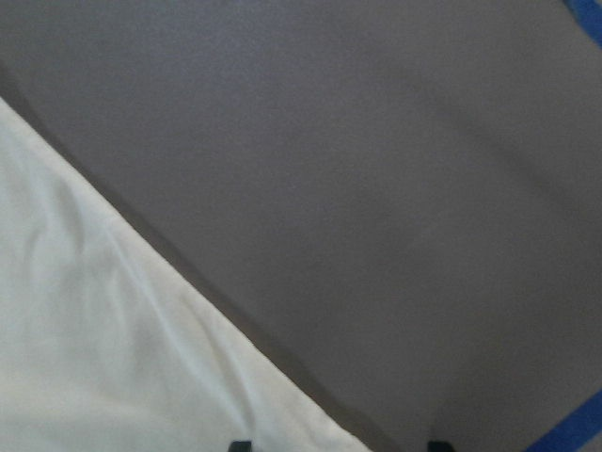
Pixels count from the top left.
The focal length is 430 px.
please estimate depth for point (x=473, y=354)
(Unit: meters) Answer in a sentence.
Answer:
From where the picture was taken, point (x=473, y=354) is about 0.148 meters away.
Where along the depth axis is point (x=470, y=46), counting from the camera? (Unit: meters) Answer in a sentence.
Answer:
Looking through the camera, point (x=470, y=46) is about 0.155 meters away.
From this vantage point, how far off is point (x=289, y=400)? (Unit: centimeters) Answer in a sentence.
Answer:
In this image, the depth of point (x=289, y=400) is roughly 15.3 centimeters.
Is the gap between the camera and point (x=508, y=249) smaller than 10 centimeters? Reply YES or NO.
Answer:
NO
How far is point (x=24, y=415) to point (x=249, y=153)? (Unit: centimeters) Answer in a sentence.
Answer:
Point (x=249, y=153) lies at a distance from point (x=24, y=415) of about 13.0 centimeters.
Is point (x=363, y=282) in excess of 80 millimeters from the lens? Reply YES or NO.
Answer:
YES
